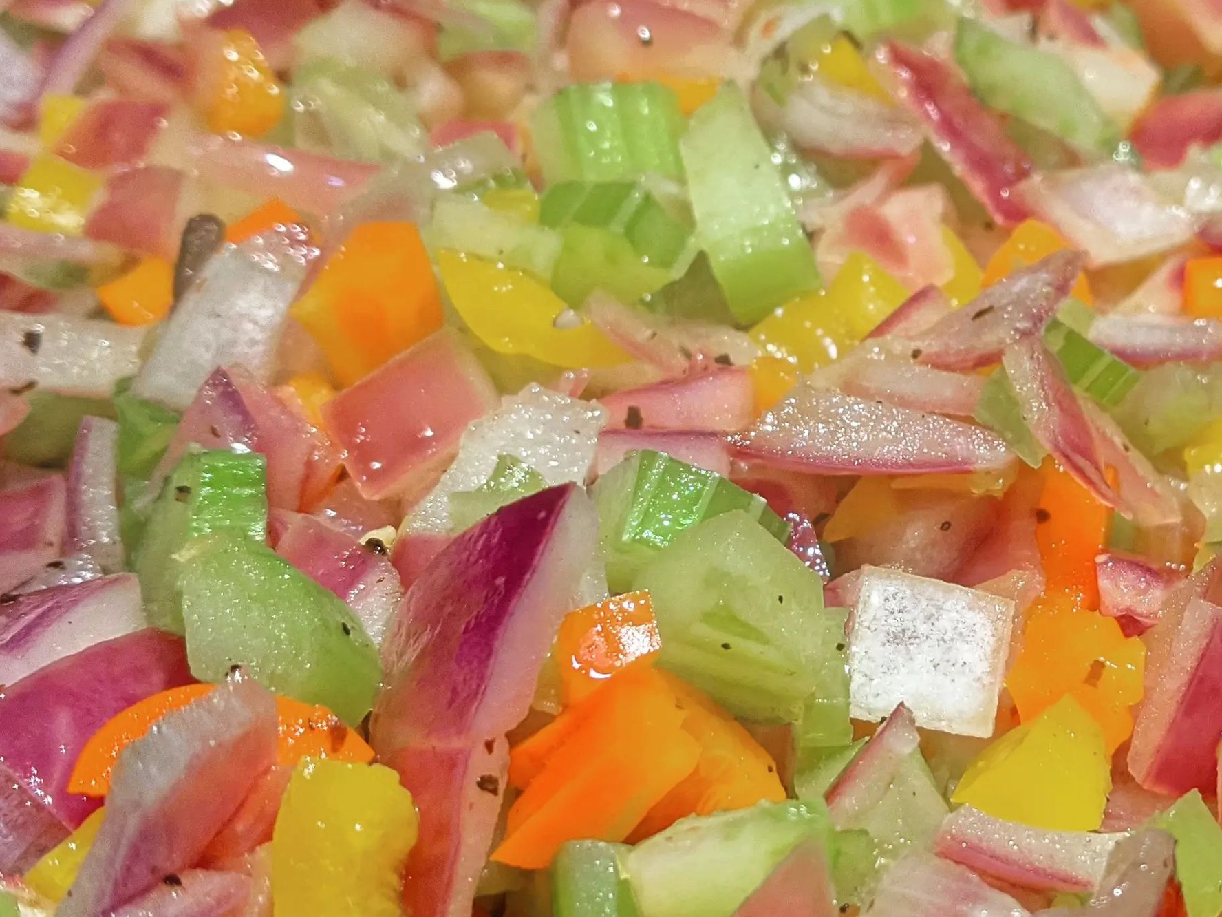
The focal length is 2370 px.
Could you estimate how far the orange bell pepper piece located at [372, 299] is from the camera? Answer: Around 0.198 m.
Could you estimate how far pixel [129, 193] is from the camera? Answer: Around 0.214 m.
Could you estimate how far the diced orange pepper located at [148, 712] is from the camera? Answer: Around 0.173 m.
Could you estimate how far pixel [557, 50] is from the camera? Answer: Around 0.237 m.
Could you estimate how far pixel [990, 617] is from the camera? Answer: Around 0.177 m.
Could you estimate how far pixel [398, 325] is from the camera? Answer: Around 0.200 m.
